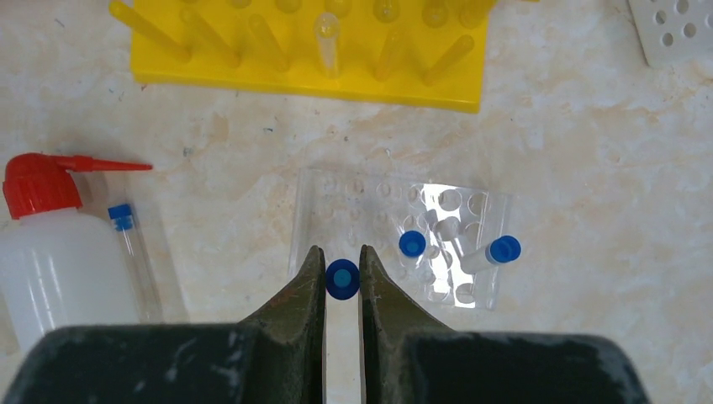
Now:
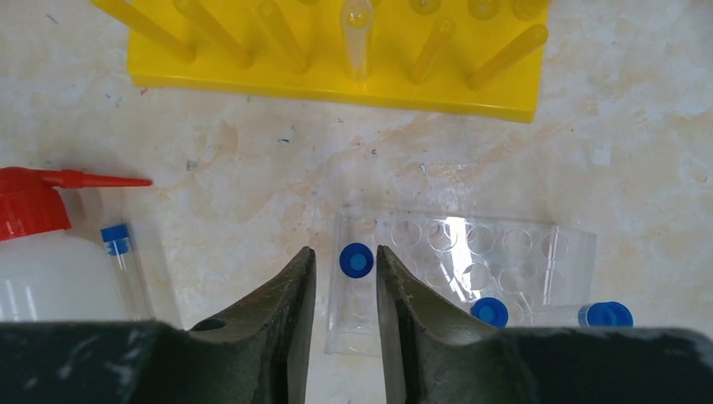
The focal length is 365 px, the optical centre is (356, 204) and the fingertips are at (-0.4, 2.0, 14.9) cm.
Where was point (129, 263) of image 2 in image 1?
[133, 237]
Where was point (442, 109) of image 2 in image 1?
[403, 102]
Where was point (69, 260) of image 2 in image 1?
[83, 233]
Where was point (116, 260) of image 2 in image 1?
[122, 235]
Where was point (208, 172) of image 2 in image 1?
[202, 158]
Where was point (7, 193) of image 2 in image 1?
[29, 175]
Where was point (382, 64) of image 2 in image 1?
[351, 64]
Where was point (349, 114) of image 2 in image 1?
[324, 106]
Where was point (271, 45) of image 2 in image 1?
[256, 47]
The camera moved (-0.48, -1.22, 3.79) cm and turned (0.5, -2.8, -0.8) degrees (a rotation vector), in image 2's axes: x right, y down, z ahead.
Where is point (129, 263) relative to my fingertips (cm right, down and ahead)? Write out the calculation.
Same point in image 1: (133, 237)
Lens distortion: small
With the camera's turn undone = (133, 237) rotated by (-0.5, 2.8, 0.8) degrees = (156, 236)
Shift in x = 156 - 129 = 27 px
Pixels from centre = 156 - 356 = -200 px
Depth = (focal length * move right - pixels from centre * move ahead) / shift = (365 * (-0.48) - (-200) * 3.79) / 27 = (-175.2 - (-758)) / 27 = 582.8 / 27 = 21.6 cm
Right of the camera ≈ -13.6 cm
Down from the camera ≈ 3.5 cm
From the fingertips = (right, down, depth) - fingertips = (-13.6, 3.5, 21.6) - (-0.4, 2.0, 14.9) = (-13.2, 1.5, 6.7) cm
Would closing now pinch that exact spot? no
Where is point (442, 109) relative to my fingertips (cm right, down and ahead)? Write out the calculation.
Same point in image 1: (403, 102)
Lens distortion: small, but the shift is too small to rely on once the turn is undone
Depth ≈ 20.9 cm
Right of the camera = (x - centre x) * depth / focal length = (442 - 356) * 20.9 / 365 = 4.9 cm
Down from the camera = (y - centre y) * depth / focal length = (109 - 204) * 20.9 / 365 = -5.4 cm
From the fingertips = (right, down, depth) - fingertips = (4.9, -5.4, 20.9) - (-0.4, 2.0, 14.9) = (5.3, -7.4, 6.0) cm
Would closing now pinch that exact spot? no
